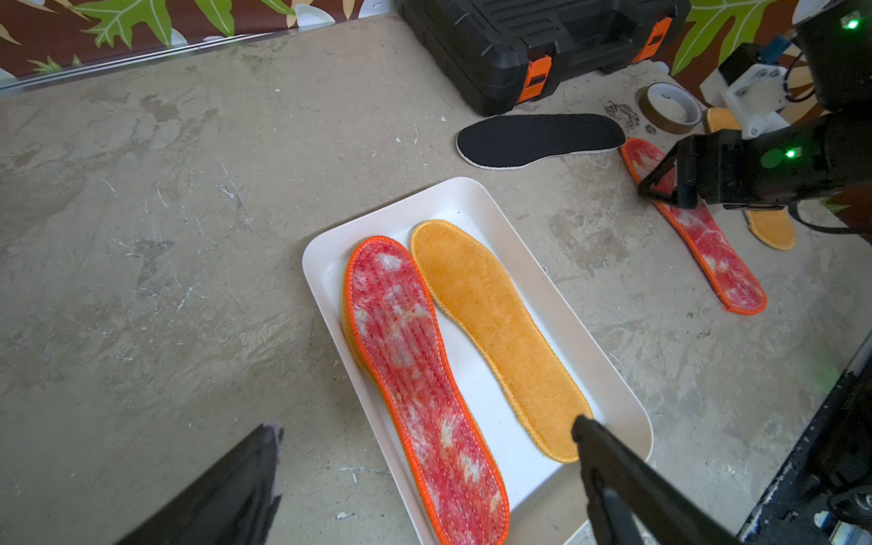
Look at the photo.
Distance from the claw tips to the box near (469, 372) is estimated at eighteen centimetres.
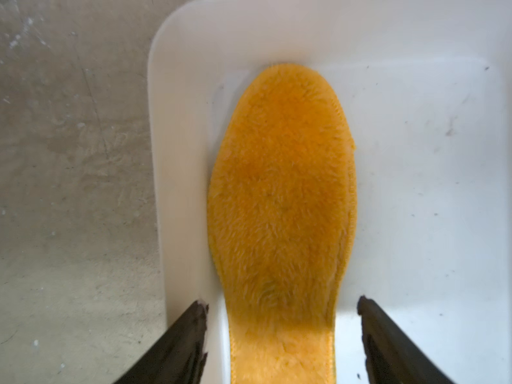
Distance from the claw tips to the white storage box near (432, 168) is estimated at eleven centimetres.
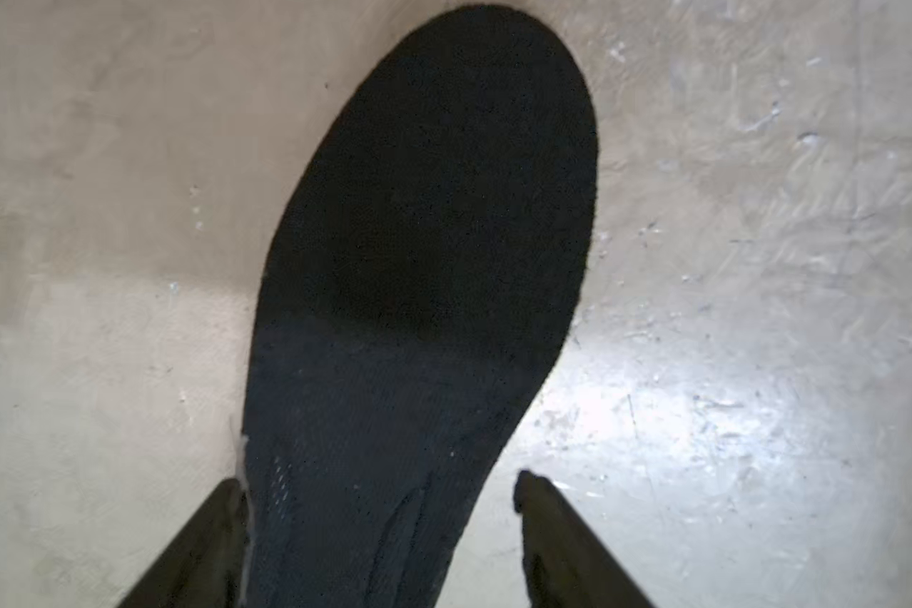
Distance from the claw tips to the black insole near (429, 203) is estimated at six centimetres.
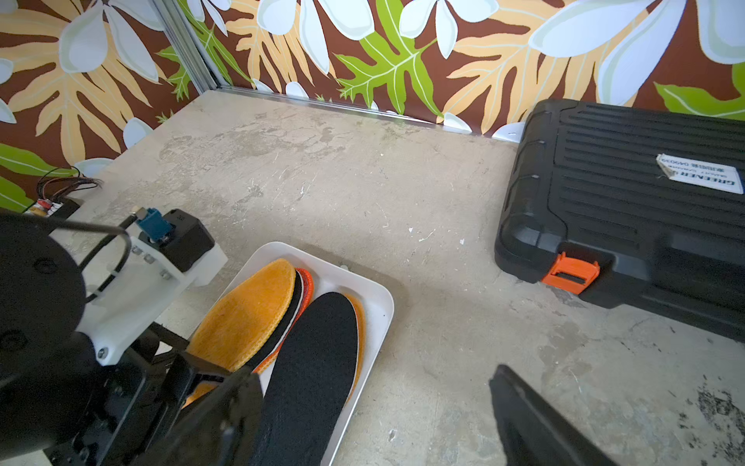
Distance from the claw tips to the storage box near (376, 307) is estimated at twenty-two centimetres.
